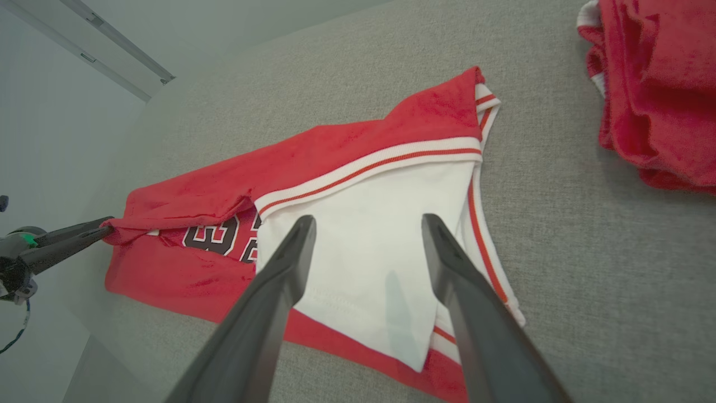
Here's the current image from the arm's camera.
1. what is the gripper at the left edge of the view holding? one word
Fabric
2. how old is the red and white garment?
Can't tell from a photo.
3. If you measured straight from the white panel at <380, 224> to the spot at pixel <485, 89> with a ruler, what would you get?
11.5 centimetres
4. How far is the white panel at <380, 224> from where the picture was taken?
18.9 centimetres
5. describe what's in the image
A red and white garment with dark numbers is partly folded on a grey surface, with another gripper pinching its left end, more red fabric at the upper right, and this camera's gripper fingers open in front.
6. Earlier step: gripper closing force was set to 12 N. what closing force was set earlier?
The closing force was set to 12 N.
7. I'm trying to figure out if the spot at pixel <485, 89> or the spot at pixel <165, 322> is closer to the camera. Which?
the spot at pixel <485, 89>
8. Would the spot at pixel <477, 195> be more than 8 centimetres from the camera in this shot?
yes
